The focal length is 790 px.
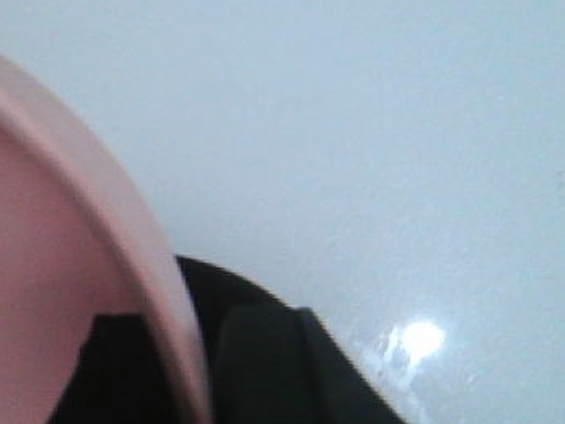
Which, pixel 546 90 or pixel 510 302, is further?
pixel 546 90

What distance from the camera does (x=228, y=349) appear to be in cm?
10.2

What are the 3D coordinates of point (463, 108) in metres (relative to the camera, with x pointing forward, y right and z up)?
(0.430, 0.094, 0.055)

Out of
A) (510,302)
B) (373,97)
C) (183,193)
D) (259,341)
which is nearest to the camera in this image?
(259,341)

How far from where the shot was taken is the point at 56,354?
140mm

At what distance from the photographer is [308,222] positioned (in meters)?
0.391

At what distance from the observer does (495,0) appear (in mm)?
477

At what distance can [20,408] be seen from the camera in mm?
143

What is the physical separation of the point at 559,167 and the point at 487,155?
33mm

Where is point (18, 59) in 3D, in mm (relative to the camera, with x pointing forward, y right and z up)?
(479, -164, 95)

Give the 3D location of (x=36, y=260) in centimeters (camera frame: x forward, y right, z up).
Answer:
(13.6, -4.3, -0.8)

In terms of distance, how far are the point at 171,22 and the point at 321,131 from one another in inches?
5.24

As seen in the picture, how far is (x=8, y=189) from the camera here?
132 mm

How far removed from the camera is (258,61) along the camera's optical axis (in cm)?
46.2

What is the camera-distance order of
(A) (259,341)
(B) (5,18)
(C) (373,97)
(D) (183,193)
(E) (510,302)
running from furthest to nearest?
(B) (5,18) → (C) (373,97) → (D) (183,193) → (E) (510,302) → (A) (259,341)

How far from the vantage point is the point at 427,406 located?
335 mm

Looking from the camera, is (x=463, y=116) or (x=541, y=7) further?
(x=541, y=7)

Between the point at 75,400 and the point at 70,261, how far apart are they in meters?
0.048

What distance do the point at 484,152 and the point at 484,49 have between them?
0.075 metres

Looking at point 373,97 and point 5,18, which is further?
point 5,18

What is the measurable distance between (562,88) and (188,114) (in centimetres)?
19.8

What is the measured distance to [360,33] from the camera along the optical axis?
0.470 meters

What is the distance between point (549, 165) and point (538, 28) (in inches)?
3.90
